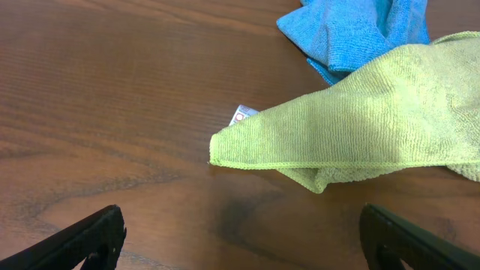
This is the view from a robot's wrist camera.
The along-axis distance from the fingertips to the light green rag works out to 9 cm.
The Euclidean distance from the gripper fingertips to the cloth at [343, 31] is 19 cm.
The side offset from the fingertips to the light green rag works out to 11 cm right.
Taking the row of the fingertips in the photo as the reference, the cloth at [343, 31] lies above it.
